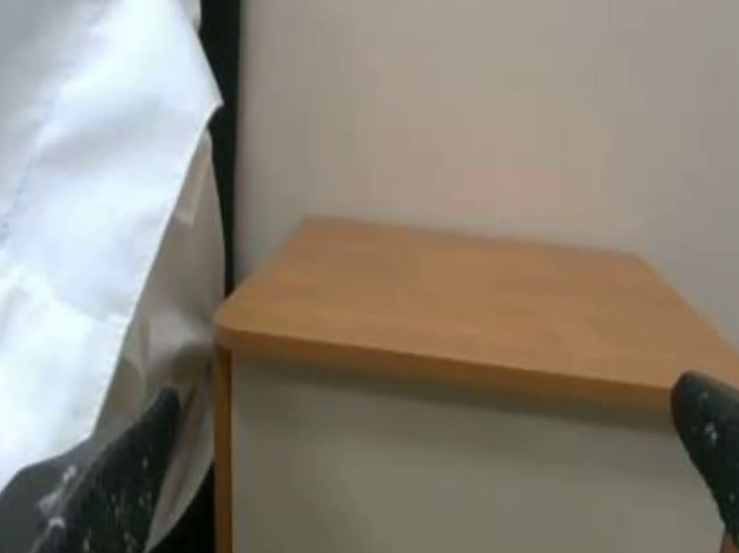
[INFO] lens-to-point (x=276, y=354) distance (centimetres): 44.0
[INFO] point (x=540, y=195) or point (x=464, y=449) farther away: point (x=540, y=195)
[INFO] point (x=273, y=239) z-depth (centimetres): 77.1
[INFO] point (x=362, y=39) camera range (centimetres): 71.4
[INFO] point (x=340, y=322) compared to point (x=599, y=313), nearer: point (x=340, y=322)
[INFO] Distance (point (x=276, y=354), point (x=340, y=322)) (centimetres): 5.2
